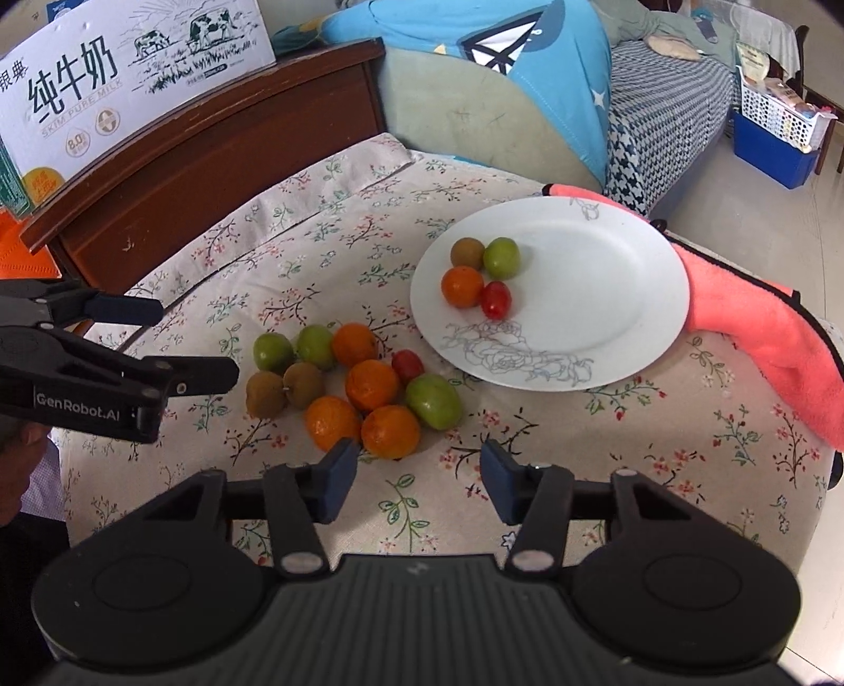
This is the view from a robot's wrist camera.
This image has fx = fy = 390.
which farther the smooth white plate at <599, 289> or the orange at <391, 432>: smooth white plate
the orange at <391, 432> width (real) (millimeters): 31
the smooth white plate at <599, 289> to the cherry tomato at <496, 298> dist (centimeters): 8
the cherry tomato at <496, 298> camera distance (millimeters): 258
